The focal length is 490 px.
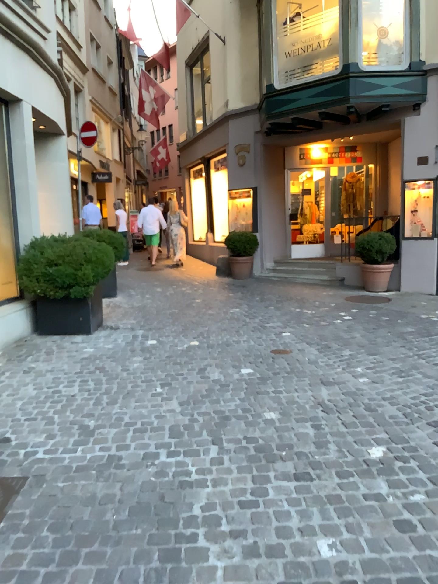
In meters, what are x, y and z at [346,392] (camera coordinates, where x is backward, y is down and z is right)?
(-3.65, 0.80, 0.96)

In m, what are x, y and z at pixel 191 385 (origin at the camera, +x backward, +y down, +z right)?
(-3.83, 0.78, -0.21)

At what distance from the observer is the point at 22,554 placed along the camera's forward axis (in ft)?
6.31

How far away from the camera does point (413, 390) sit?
368 cm

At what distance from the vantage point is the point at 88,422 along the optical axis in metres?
3.16

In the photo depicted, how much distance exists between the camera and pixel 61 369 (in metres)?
4.20

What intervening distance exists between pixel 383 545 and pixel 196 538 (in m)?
0.75

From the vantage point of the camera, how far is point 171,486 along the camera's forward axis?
2406mm

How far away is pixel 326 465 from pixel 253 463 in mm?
384

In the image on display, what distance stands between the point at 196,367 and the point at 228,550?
2.37 meters

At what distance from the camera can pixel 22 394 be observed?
144 inches

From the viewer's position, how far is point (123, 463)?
104 inches

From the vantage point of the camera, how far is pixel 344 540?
1.99 m

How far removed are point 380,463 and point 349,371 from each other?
1.53 metres

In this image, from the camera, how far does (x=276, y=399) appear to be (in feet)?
11.6

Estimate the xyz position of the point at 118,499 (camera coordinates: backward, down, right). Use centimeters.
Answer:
(-230, 100, -47)
